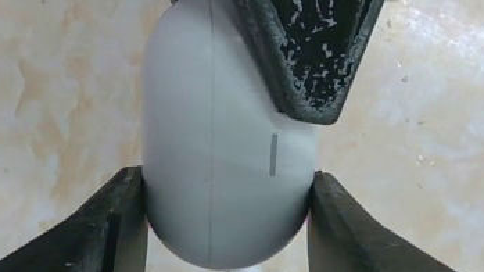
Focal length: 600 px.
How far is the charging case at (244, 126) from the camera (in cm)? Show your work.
Physical size: about 3.7 cm
Edges: (143, 126), (315, 126)
Apparent size = 315 - 143 = 172 px
Depth = focal length * physical size / apparent size = 600 * 3.7 / 172 = 12.9 cm
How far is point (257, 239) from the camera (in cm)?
13.4
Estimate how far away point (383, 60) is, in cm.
29.7
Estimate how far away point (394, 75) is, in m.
0.297
